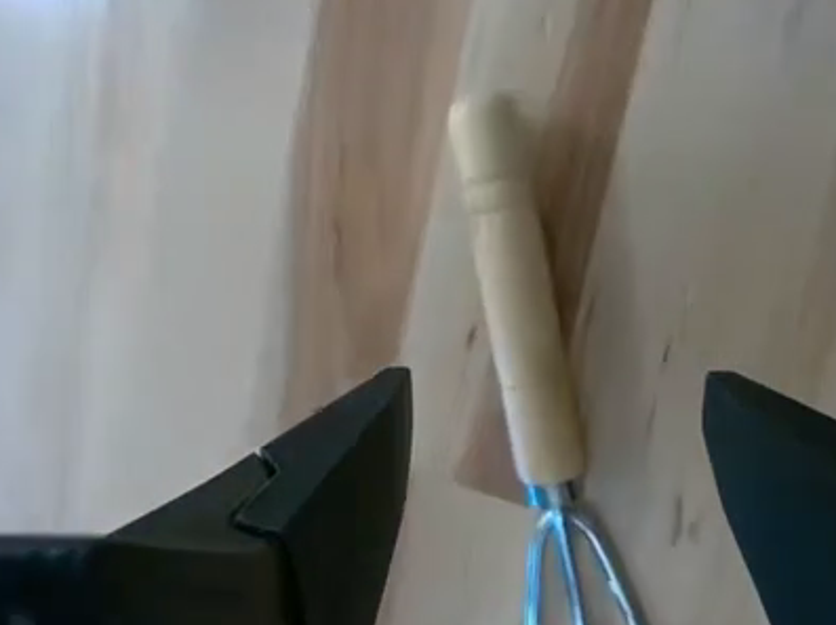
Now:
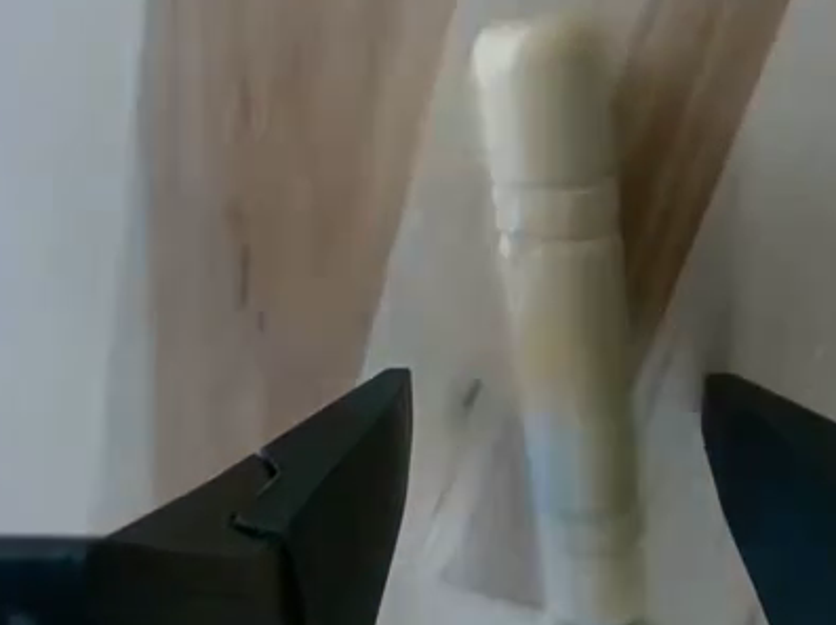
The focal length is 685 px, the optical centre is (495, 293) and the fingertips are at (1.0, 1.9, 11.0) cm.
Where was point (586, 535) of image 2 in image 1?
[538, 421]
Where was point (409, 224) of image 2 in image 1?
[430, 230]
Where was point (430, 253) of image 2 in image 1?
[442, 248]
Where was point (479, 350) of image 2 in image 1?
[471, 306]
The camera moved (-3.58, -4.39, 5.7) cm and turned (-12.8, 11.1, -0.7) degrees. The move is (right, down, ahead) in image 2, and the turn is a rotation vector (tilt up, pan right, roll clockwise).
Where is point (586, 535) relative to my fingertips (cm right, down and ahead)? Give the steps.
In image 1: (538, 421)
Lens distortion: small
With the camera's turn undone = (538, 421) rotated by (12.8, -11.1, 0.7) degrees = (404, 266)
Disparity in y = 266 − 535 = -269 px
Pixels from centre = 266 − 293 = -27 px
Depth = (focal length × move down − pixels from centre × move ahead) / disparity = (685 × (-4.39) − (-27) × 5.7) / (-269) = (-3007.15 − (-153.9)) / (-269) = -2853.25 / (-269) = 10.6 cm
Right of the camera = (x − centre x) × depth / focal length = (586 − 495) × 10.6 / 685 = 1.4 cm
Down from the camera = (y − centre y) × depth / focal length = (535 − 293) × 10.6 / 685 = 3.7 cm
Offset = (right, down, depth) − fingertips = (1.4, 3.7, 10.6) − (1.0, 1.9, 11.0) = (0.4, 1.8, -0.4) cm
Would the fingertips close on that exact spot? maybe
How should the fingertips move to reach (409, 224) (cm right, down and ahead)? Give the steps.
In image 1: (430, 230)
Lens distortion: small
With the camera's turn undone = (430, 230) rotated by (12.8, -11.1, 0.7) degrees = (286, 62)
Disparity in y = 62 − 224 = -162 px
Pixels from centre = 62 − 293 = -231 px
Depth = (focal length × move down − pixels from centre × move ahead) / disparity = (685 × (-4.39) − (-231) × 5.7) / (-162) = (-3007.15 − (-1316.7)) / (-162) = -1690.45 / (-162) = 10.4 cm
Right of the camera = (x − centre x) × depth / focal length = (409 − 495) × 10.4 / 685 = -1.3 cm
Down from the camera = (y − centre y) × depth / focal length = (224 − 293) × 10.4 / 685 = -1.0 cm
Offset = (right, down, depth) − fingertips = (-1.3, -1.0, 10.4) − (1.0, 1.9, 11.0) = (-2.3, -2.9, -0.6) cm
Would the fingertips close on that exact spot? no
